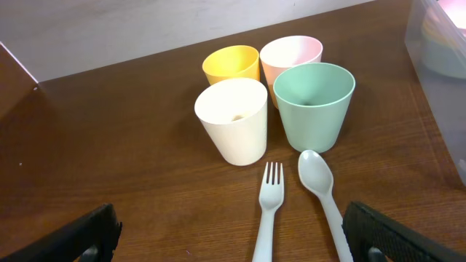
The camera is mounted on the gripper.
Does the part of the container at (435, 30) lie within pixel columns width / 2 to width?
yes

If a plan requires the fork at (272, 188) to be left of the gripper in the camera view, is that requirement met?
no

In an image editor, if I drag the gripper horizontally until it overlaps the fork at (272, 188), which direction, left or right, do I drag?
right

